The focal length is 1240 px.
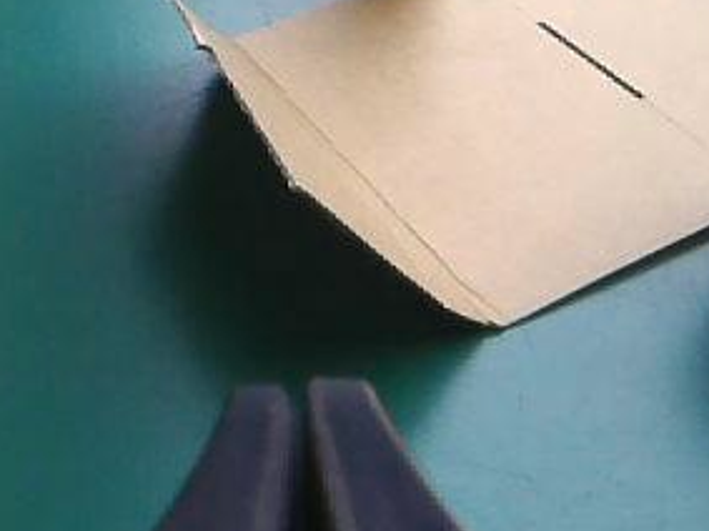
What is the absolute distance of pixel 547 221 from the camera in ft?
1.28

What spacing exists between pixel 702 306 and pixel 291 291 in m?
0.12

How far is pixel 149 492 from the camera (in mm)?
325

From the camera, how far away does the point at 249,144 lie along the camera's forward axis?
0.43m

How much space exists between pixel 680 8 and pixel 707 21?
0.040ft

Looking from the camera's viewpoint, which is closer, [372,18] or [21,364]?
[21,364]

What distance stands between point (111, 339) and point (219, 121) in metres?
0.11

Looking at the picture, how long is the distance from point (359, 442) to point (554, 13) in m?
0.40

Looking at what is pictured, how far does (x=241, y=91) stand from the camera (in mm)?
380

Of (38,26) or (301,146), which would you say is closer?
(301,146)

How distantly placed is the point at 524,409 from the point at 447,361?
0.03 metres

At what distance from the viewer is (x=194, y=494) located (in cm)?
9.5

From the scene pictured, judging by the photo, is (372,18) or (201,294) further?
(372,18)

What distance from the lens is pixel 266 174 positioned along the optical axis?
0.42 meters

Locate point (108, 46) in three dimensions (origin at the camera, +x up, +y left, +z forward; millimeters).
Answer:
(86, 97, 479)

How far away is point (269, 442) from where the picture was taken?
10.3 centimetres

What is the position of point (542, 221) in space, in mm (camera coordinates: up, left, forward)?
(14, -58, 391)

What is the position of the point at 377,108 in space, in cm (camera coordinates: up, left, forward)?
(5.6, -0.8, 43.7)

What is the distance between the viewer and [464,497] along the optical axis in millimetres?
320

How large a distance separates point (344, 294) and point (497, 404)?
0.195 ft

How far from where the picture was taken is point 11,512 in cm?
32.3
